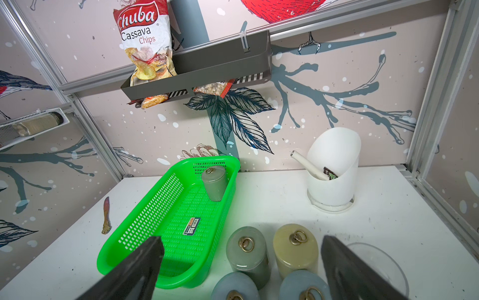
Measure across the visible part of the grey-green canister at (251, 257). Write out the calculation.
Actual span ≈ 7.1 cm
Edges: (229, 262), (267, 255)
Apparent span = sqrt((267 - 229)^2 + (262 - 255)^2) = 39 px
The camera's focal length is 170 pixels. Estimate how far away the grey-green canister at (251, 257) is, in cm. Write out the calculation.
Depth = focal length * actual span / apparent span = 170 * 7.1 / 39 = 30.9 cm
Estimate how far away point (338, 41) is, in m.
0.454
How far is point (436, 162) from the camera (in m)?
0.472
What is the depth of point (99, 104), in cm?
70.1
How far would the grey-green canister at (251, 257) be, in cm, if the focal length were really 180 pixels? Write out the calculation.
Depth = focal length * actual span / apparent span = 180 * 7.1 / 39 = 32.8 cm
